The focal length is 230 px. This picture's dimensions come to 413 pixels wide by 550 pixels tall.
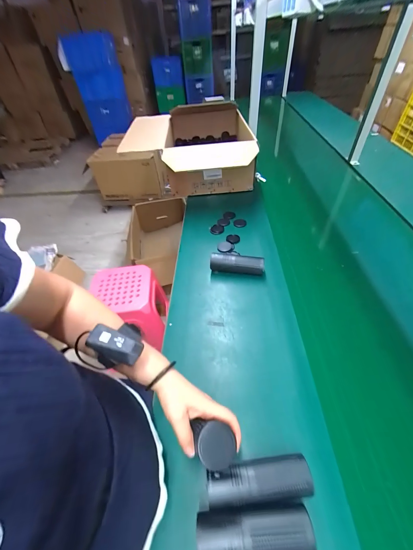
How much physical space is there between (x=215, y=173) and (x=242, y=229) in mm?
309

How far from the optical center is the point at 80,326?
13.23 inches

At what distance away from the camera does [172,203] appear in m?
1.83

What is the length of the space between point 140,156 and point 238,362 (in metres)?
2.13

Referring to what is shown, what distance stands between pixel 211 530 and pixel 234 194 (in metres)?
1.08

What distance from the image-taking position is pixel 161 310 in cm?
154.7

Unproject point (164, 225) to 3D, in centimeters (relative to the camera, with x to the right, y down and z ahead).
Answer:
(-36.3, -42.2, 195.6)

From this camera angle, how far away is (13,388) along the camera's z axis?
0.15 meters

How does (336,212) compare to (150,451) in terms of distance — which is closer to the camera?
(150,451)

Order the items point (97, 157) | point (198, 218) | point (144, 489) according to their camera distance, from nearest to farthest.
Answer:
point (144, 489), point (198, 218), point (97, 157)

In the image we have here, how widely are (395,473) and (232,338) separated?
65.8 centimetres

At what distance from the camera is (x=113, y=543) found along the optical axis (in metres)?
0.25

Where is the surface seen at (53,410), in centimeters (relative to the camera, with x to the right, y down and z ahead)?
(-10.9, 9.6, 16.3)

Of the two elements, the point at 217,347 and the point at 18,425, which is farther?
the point at 217,347

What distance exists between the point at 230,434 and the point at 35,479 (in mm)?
241

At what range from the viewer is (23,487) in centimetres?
13.7

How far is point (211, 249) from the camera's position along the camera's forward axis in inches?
32.46

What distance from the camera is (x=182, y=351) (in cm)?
56.5

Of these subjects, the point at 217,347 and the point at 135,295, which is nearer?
the point at 217,347

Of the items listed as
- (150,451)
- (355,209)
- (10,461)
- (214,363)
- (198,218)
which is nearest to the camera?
(10,461)

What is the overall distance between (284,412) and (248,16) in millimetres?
2109

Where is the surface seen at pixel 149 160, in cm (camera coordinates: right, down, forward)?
(-51.3, -103.5, 206.0)

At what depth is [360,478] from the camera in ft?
2.27
